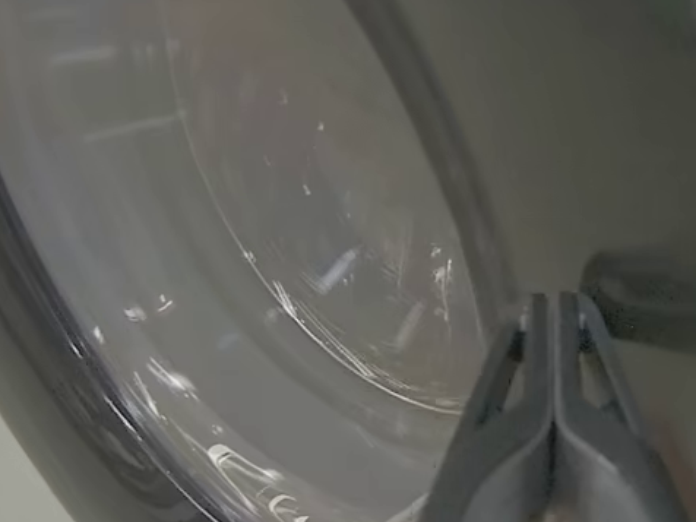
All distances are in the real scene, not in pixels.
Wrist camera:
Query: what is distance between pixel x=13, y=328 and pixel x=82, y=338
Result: 1.2 inches
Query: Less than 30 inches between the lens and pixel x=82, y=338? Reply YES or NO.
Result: YES
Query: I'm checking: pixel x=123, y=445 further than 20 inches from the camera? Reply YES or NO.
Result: NO
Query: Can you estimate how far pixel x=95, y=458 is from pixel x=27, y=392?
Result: 1.7 inches
